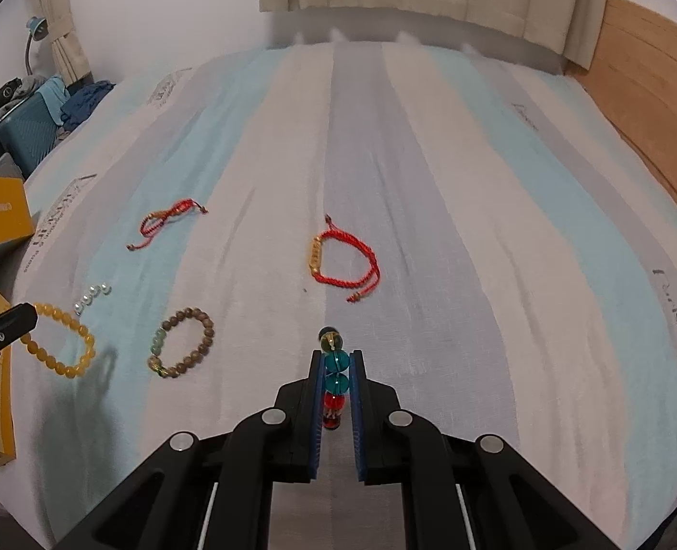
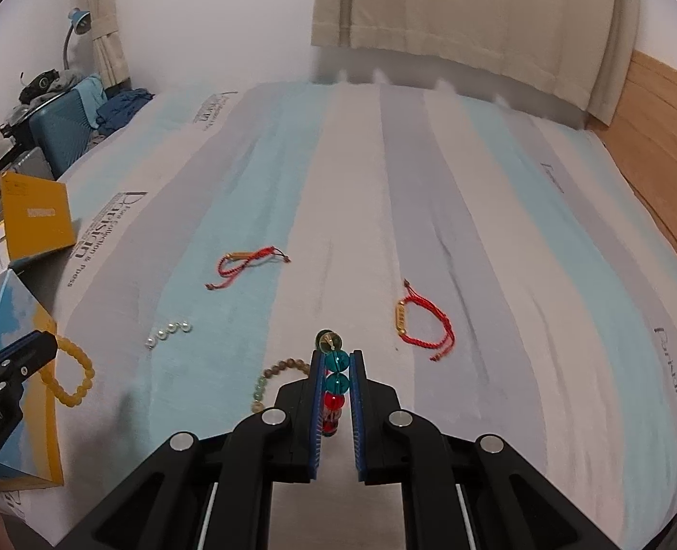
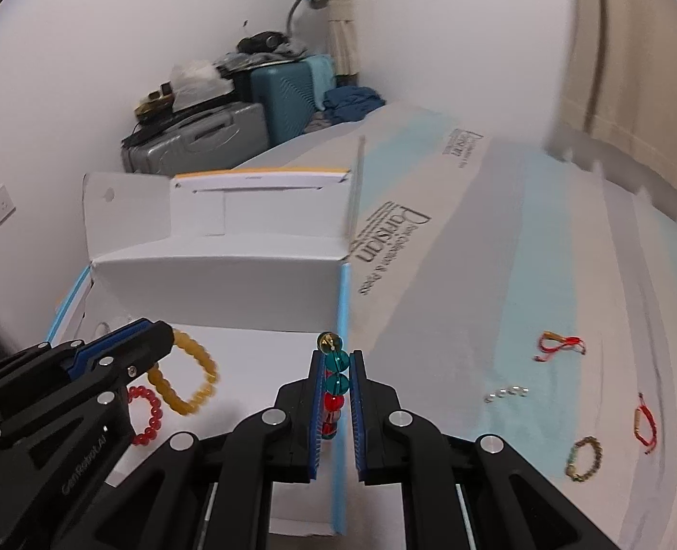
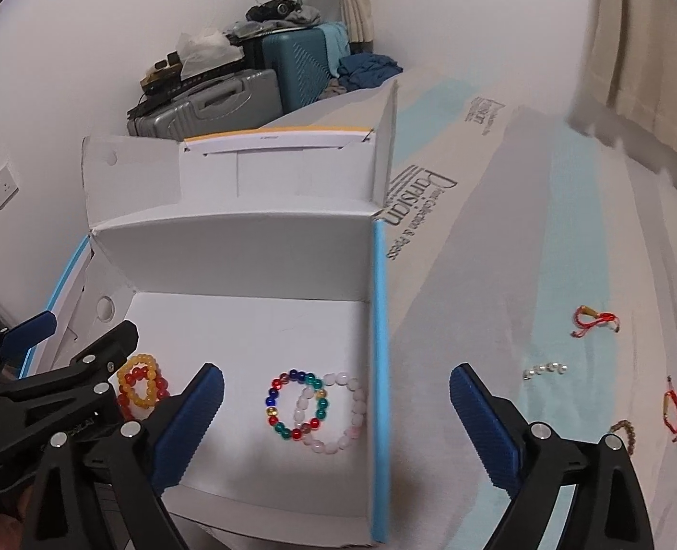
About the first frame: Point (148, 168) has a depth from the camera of 40.2 cm.
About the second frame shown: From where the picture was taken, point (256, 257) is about 35.9 cm away.
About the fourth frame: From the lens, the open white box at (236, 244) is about 27.3 cm away.
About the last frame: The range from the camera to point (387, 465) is 12.4 cm.
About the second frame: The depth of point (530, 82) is 74.2 cm.
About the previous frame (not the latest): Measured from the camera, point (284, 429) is 7.3 cm away.
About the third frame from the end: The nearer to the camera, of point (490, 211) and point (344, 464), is point (344, 464).
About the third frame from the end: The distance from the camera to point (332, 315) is 31.1 cm.
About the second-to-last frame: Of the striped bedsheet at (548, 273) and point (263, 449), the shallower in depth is point (263, 449).
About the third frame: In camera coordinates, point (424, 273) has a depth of 44.0 cm.
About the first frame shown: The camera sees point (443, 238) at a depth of 28.7 cm.
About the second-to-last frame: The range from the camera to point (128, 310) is 35.2 cm.
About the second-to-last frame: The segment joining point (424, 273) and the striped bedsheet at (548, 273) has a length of 25.5 cm.
